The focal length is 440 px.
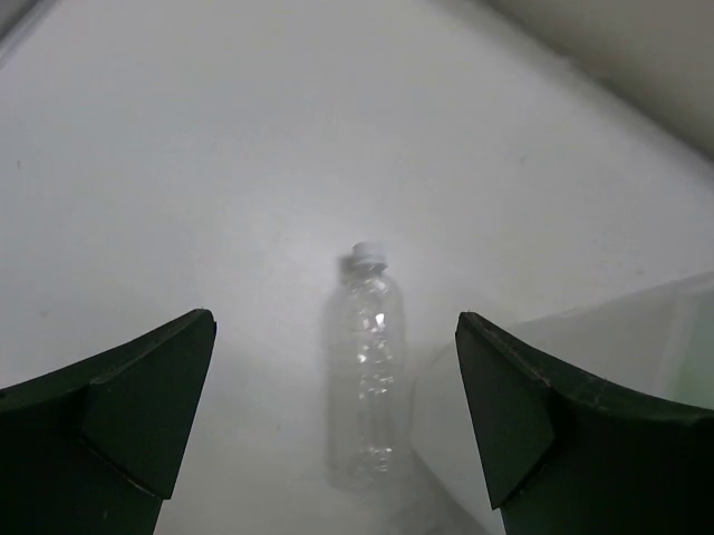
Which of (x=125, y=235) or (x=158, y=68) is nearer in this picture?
(x=125, y=235)

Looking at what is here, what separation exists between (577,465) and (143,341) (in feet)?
0.329

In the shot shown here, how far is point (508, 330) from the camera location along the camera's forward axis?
0.466 meters

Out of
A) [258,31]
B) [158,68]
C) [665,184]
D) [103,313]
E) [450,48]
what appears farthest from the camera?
[665,184]

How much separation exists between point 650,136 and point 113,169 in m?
0.658

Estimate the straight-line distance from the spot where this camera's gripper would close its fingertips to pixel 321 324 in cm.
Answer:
27.8

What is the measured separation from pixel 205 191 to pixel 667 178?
0.587 m

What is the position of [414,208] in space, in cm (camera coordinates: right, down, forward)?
(7.1, -6.8, 47.3)

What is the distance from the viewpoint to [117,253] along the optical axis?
390 mm

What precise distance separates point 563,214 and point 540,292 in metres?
0.105

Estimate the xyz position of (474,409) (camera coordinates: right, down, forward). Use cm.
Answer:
(3.7, 4.1, 12.8)

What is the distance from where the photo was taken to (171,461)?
0.118 m

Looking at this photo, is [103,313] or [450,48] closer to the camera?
[103,313]

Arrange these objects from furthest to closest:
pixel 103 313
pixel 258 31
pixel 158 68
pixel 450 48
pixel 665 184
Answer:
pixel 665 184 > pixel 450 48 > pixel 258 31 > pixel 158 68 > pixel 103 313

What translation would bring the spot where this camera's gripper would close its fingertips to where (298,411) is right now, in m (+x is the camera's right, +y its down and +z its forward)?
(-0.041, 0.113, 0.255)

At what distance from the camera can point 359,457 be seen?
0.410 m

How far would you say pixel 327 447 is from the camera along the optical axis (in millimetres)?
405

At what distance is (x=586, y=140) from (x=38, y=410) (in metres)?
0.628

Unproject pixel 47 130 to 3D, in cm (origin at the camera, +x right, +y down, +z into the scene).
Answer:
(-27.4, -12.8, 39.3)

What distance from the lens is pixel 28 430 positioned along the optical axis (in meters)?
0.067

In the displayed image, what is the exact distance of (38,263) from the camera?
372mm

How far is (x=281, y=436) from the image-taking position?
1.302 ft

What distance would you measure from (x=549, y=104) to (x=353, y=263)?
1.110 feet

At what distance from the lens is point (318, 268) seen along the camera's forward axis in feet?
1.424

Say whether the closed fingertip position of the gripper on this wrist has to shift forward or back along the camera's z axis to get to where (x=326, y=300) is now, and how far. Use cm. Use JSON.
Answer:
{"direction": "forward", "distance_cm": 28.1}

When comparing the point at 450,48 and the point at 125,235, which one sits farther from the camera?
the point at 450,48

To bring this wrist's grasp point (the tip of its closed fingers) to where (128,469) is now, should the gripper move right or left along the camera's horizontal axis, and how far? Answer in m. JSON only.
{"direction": "left", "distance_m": 0.043}
